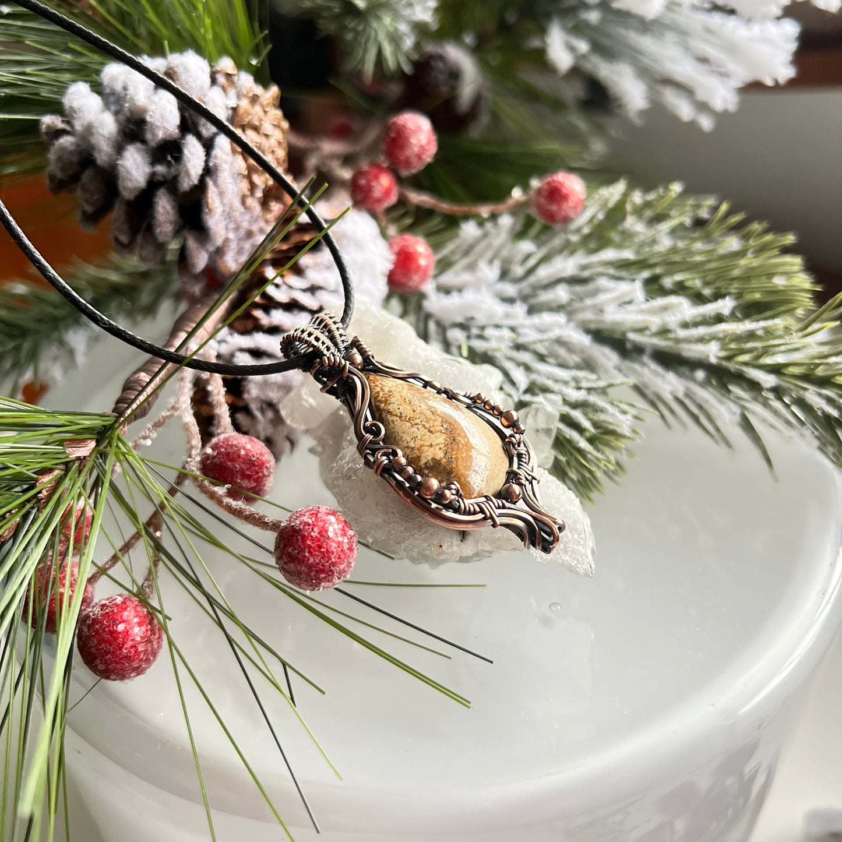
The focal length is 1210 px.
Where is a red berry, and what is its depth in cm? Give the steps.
Pixel: (316, 548)
Edges: (302, 588), (330, 508)
Size in the image = sqrt((330 - 302)**2 + (588 - 508)**2) = 85 px
Physical size ~ 1.3 cm
Distance from the camera = focal length * physical size / size in the image = 1210 * 1.3 / 85 = 18.5 cm
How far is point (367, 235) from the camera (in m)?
0.236
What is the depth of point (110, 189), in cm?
22.0
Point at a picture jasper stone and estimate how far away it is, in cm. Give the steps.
Pixel: (440, 436)
Edges: (365, 377), (503, 483)
Size in the image = sqrt((503 - 365)**2 + (483 - 377)**2) = 174 px
Physical size ~ 2.9 cm
Distance from the camera = focal length * physical size / size in the image = 1210 * 2.9 / 174 = 20.2 cm
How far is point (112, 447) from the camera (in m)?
0.183
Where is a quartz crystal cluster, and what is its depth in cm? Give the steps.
Pixel: (374, 493)
Edges: (306, 379), (589, 573)
Size in the image = sqrt((589 - 306)**2 + (573 - 379)**2) = 343 px
Physical size ~ 5.9 cm
Distance from the camera = focal length * physical size / size in the image = 1210 * 5.9 / 343 = 20.8 cm
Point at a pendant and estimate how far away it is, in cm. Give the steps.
Pixel: (429, 440)
Edges: (291, 331), (558, 538)
Size in the image = sqrt((558 - 291)**2 + (538 - 331)**2) = 338 px
Physical size ~ 5.6 cm
Distance from the camera = focal length * physical size / size in the image = 1210 * 5.6 / 338 = 20.0 cm
